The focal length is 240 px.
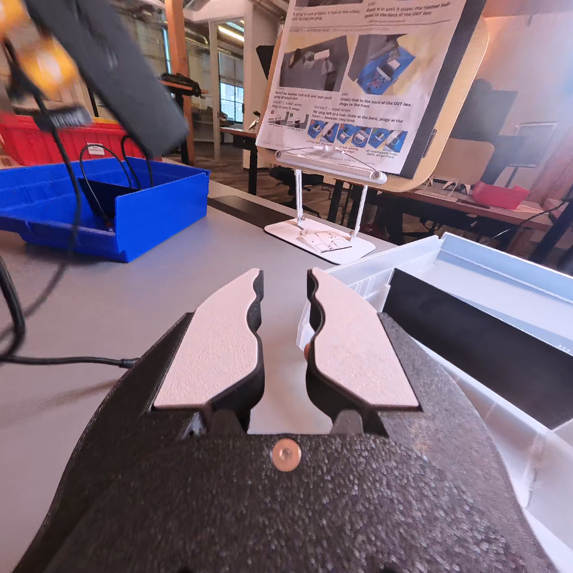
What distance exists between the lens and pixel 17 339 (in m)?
0.224

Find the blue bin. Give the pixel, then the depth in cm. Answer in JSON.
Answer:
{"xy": [161, 211], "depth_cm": 41.2}

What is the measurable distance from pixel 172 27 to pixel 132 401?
525.7cm

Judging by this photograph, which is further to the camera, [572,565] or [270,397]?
[270,397]

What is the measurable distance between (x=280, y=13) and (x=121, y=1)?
3.014 m

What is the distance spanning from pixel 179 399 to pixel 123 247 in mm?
368

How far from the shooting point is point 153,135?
0.114 m

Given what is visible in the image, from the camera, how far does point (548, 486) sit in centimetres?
18.7

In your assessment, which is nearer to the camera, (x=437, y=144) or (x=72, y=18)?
(x=72, y=18)

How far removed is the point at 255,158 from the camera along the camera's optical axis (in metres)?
2.535

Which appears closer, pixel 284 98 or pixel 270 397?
pixel 270 397

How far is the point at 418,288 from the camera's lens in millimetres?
279

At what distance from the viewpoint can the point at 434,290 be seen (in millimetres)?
266

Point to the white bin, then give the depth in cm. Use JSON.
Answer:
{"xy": [465, 263], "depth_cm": 35.5}

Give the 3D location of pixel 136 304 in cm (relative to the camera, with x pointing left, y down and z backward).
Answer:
(18.7, 2.3, -30.1)

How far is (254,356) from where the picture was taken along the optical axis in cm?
7.6

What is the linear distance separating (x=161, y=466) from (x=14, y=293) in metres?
0.207

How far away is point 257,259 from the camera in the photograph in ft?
1.436

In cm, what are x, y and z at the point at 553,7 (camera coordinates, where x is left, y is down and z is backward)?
(-304.2, -318.8, -274.2)
